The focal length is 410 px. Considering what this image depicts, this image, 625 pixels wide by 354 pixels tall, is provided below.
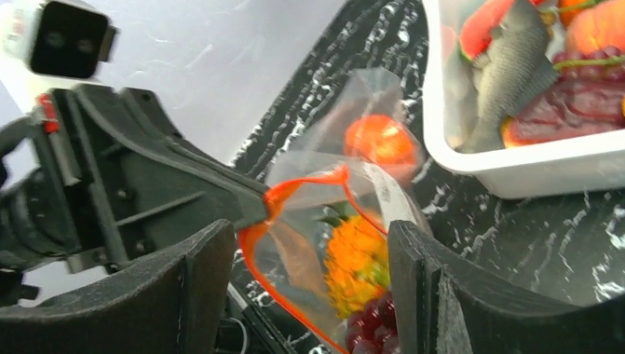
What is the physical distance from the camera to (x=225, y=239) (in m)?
0.136

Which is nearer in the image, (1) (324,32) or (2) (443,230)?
(2) (443,230)

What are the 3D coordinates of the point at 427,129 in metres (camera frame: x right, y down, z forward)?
(0.108, -0.045, 0.371)

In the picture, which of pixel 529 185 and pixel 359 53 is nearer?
pixel 529 185

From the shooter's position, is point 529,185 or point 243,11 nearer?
point 529,185

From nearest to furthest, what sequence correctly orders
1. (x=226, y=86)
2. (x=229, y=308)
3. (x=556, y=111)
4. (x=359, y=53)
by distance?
1. (x=556, y=111)
2. (x=229, y=308)
3. (x=359, y=53)
4. (x=226, y=86)

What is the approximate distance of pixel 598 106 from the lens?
1.116ft

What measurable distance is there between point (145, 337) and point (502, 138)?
14.86 inches

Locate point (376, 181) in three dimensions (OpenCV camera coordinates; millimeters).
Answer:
(37, 2, 232)

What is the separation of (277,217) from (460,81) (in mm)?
317

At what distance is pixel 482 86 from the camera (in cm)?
41.5

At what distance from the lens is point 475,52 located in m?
0.449

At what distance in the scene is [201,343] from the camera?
11.0 cm

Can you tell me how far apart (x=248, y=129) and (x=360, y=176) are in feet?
1.879

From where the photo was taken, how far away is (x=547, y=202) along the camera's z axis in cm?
42.0

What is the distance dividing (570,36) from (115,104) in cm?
44.3

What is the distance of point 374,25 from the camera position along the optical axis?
0.689m

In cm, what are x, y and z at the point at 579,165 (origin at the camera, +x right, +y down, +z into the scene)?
(22.2, -1.0, 32.2)

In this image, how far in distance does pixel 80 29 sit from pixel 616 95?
406 millimetres

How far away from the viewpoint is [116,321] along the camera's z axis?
0.214 feet

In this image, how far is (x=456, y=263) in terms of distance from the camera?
0.320ft

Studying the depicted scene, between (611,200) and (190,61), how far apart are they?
0.622 m

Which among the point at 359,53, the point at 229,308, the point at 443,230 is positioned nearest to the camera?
the point at 443,230
